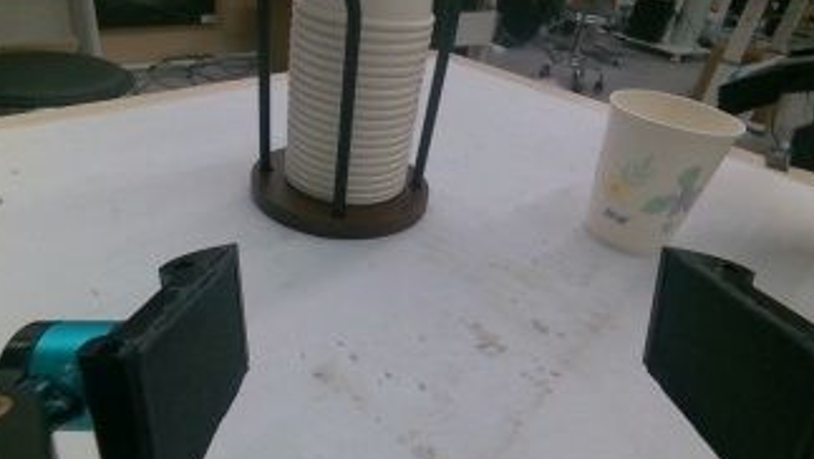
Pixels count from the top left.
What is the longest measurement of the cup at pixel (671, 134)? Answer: Approx. 97 millimeters
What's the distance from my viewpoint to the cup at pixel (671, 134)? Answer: Approx. 280 millimeters
